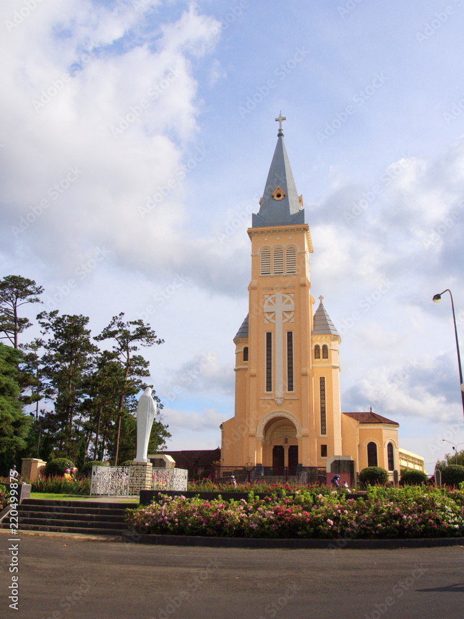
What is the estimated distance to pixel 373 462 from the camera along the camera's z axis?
40.8m

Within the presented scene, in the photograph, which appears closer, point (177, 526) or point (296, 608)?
point (296, 608)

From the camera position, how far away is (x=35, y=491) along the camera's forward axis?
20.9 meters

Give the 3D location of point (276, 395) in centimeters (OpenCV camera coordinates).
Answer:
(320, 620, 3869)

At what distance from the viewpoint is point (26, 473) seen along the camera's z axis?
23516 mm

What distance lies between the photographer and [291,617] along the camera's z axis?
5.80m

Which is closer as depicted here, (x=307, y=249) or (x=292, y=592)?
(x=292, y=592)

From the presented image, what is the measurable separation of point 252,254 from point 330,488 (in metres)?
28.8

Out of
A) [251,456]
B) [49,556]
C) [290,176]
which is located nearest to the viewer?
[49,556]

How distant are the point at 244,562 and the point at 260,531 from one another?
8.50 feet

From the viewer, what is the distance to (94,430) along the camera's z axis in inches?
1702

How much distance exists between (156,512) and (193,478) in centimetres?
2600

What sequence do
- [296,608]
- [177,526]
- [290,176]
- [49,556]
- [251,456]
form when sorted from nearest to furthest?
[296,608]
[49,556]
[177,526]
[251,456]
[290,176]

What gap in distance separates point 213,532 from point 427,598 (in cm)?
627

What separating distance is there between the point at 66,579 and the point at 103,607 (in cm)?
177

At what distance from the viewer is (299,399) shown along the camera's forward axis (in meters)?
38.2

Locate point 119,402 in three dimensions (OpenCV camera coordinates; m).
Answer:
(-8.05, 6.67, 38.31)

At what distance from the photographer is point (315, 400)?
39719 millimetres

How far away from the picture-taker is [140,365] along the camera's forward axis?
39.0m

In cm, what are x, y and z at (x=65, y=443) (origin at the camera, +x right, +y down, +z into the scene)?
(-1197, 965, 3853)

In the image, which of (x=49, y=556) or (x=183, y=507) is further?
(x=183, y=507)

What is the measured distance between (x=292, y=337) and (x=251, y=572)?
31869 millimetres

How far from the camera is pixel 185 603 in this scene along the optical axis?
6.42 metres
